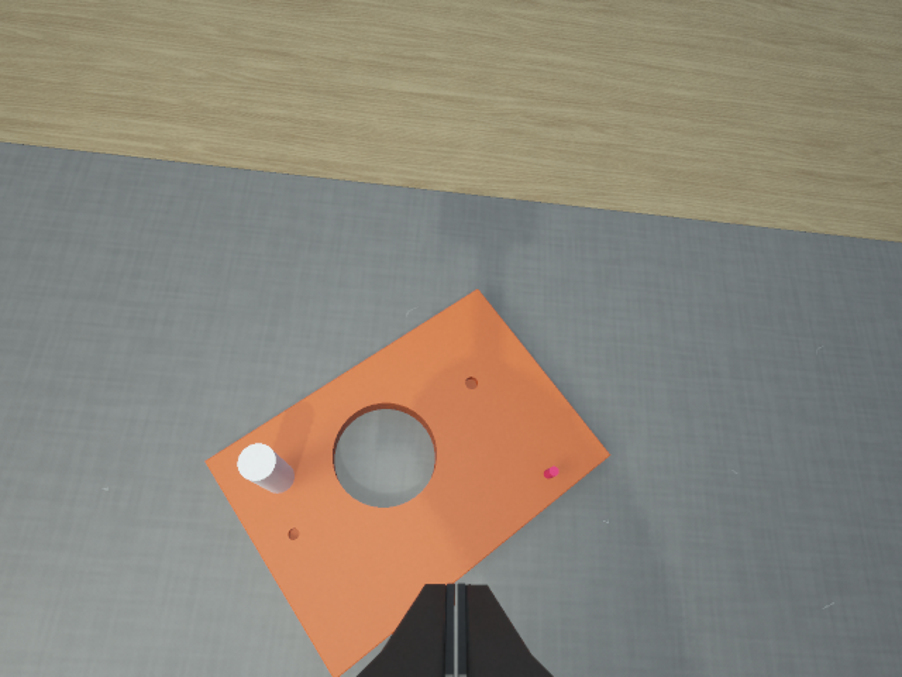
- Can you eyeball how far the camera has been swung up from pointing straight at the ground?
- roughly 22°
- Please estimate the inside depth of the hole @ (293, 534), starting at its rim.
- roughly 0.3 cm
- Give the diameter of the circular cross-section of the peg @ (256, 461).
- roughly 1.4 cm
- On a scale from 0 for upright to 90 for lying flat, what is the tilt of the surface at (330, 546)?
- roughly 90°
